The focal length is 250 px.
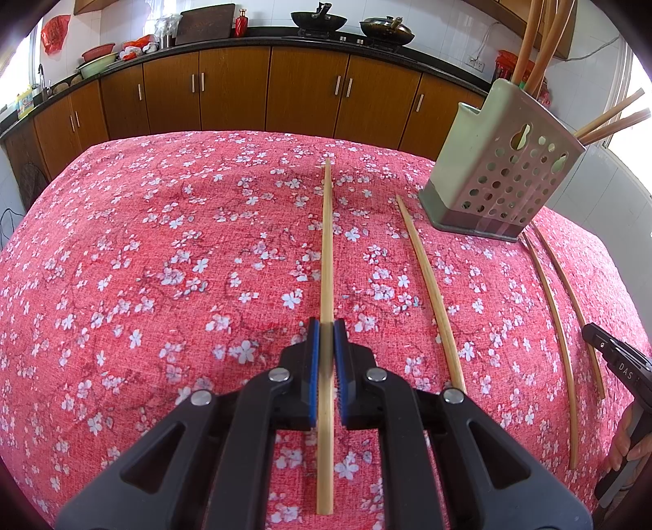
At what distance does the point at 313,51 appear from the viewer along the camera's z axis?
85.7 cm

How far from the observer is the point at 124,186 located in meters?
0.173

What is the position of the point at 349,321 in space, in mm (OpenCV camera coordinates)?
(13, 30, 135)

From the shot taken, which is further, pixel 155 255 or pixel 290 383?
pixel 155 255

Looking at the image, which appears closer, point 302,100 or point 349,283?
point 349,283

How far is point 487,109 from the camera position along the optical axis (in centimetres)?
12.2

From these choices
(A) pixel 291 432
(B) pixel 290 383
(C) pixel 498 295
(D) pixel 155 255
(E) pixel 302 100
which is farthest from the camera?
(E) pixel 302 100

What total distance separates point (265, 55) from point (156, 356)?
51.50 inches

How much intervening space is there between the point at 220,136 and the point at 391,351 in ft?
0.931

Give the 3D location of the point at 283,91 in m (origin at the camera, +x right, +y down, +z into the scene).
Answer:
(-0.204, -0.874, 1.019)

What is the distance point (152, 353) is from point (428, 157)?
1567 mm

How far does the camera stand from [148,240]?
14.3cm

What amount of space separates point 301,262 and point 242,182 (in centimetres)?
9.7

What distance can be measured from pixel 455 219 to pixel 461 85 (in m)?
1.320

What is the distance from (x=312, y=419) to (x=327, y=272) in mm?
93

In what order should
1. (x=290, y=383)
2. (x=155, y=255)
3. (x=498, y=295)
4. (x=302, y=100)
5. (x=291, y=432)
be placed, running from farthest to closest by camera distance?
(x=302, y=100) → (x=498, y=295) → (x=155, y=255) → (x=291, y=432) → (x=290, y=383)

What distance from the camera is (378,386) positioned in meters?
0.069

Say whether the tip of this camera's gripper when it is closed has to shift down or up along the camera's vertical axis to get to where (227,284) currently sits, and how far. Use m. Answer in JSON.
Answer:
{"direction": "up", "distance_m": 0.024}

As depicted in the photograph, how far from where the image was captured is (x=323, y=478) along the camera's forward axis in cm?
7.9

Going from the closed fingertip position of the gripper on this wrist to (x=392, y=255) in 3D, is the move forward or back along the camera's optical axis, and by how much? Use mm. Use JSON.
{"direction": "forward", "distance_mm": 41}

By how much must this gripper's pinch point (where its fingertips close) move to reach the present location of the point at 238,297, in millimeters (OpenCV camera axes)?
(-47, -18, 0)

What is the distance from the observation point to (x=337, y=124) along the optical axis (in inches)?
46.48

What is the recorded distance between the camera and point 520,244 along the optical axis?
0.739 ft

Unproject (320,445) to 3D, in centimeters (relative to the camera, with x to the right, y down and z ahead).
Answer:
(-0.2, 7.9, 9.0)

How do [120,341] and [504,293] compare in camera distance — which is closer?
[120,341]

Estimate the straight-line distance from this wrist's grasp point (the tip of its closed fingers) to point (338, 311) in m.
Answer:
0.014

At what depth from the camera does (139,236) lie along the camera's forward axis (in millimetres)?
144
